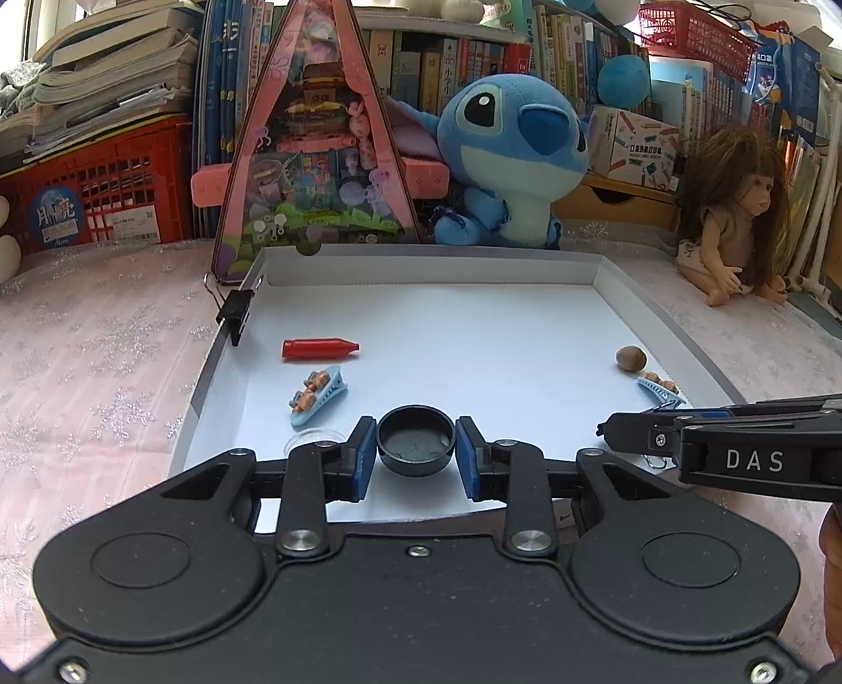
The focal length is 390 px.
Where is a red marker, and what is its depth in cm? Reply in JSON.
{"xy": [317, 348], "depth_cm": 22.2}
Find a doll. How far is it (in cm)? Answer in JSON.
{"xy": [735, 207], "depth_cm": 35.8}
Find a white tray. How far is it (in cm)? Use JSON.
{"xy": [510, 340], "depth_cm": 26.2}
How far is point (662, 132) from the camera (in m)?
0.398
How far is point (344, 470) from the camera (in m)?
0.103
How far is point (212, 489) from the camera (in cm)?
7.8
